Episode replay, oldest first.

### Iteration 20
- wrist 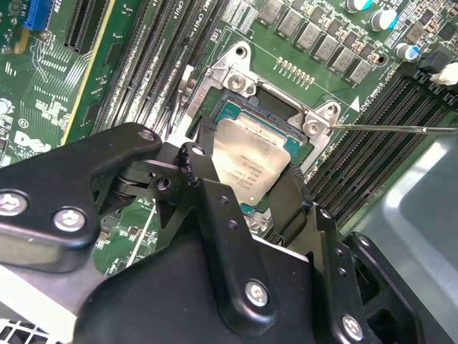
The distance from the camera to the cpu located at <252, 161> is 14.9 cm.

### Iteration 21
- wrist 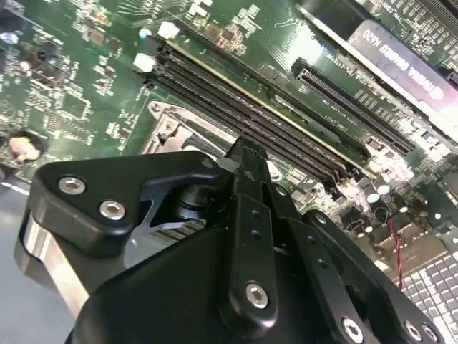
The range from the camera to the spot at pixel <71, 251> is 6.9 cm.
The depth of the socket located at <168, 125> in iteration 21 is 18.1 cm.
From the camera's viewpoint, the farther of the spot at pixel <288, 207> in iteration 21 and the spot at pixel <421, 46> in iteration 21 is the spot at pixel <421, 46> in iteration 21.
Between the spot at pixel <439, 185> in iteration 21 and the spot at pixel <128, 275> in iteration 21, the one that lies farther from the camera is the spot at pixel <439, 185> in iteration 21.
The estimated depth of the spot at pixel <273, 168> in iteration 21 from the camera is 20.1 cm.
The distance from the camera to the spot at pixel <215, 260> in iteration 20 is 7.0 cm.
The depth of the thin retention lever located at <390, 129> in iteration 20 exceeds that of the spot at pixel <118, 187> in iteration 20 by 4.8 cm.
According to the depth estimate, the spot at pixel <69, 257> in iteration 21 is 6.7 cm from the camera.
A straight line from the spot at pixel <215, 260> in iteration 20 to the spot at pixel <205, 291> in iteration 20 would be 0.7 cm long.
